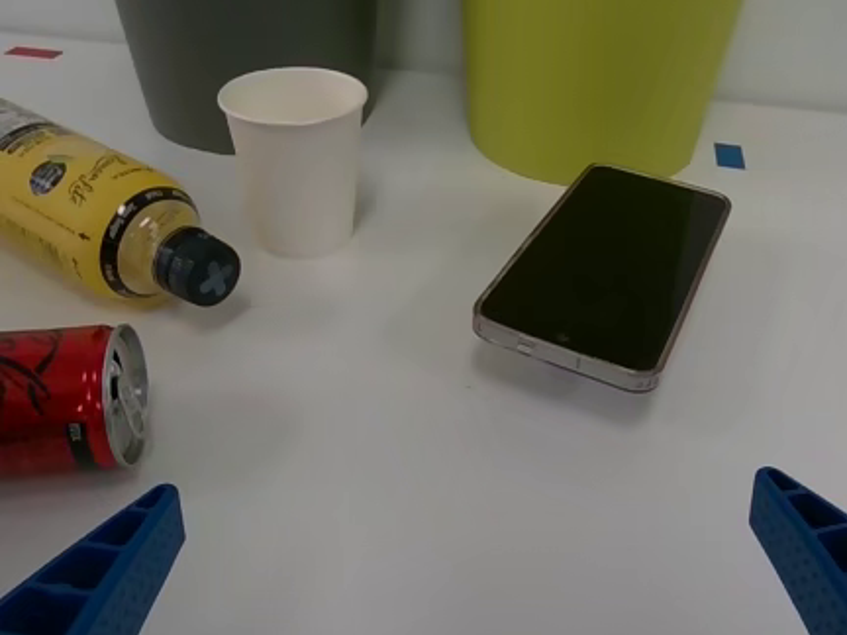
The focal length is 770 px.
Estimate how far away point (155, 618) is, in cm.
23.9
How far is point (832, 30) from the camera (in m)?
0.570
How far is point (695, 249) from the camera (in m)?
0.358
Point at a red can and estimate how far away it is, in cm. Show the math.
Position in the image: (57, 396)
Edges: (74, 328), (74, 467)
Size in pixels = 467 - 328 = 139 px
Actual size ≈ 5.0 cm
Distance = focal length · actual size / size in pixels = 770 · 5.0 / 139 = 27.7 cm
